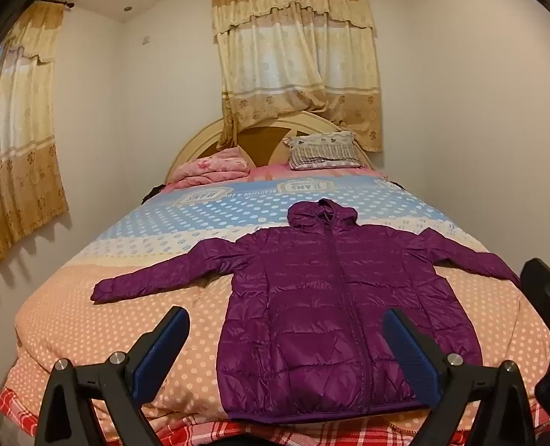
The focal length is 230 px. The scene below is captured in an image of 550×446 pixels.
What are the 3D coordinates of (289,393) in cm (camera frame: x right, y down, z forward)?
(1.5, 20.0, 22.1)

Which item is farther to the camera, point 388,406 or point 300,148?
point 300,148

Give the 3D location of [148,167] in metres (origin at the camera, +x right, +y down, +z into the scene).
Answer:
(-1.170, -0.532, 1.900)

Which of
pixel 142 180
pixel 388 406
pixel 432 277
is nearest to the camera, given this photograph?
pixel 388 406

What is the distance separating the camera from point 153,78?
160.8 cm

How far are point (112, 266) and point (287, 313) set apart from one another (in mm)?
583

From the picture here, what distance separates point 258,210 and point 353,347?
687mm

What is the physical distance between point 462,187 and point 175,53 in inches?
101.76

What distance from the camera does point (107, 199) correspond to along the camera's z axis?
160.6 cm

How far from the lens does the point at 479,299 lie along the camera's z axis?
0.308 metres

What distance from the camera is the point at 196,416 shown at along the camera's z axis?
222 mm

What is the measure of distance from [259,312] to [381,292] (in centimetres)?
21.3

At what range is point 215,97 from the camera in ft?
5.534

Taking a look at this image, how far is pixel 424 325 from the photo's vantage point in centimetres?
28.4

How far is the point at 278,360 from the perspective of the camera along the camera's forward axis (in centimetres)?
26.4

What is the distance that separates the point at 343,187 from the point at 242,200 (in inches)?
19.52

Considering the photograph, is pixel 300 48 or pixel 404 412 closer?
pixel 404 412

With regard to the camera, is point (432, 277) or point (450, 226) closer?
point (432, 277)

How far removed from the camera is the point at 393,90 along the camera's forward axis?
1.574m

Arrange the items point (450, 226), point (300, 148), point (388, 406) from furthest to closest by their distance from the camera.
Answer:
point (300, 148)
point (450, 226)
point (388, 406)

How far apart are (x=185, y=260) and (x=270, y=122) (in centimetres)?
148.2

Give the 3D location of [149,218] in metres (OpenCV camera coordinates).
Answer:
(-0.575, -0.028, 0.964)

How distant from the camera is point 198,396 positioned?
231 millimetres
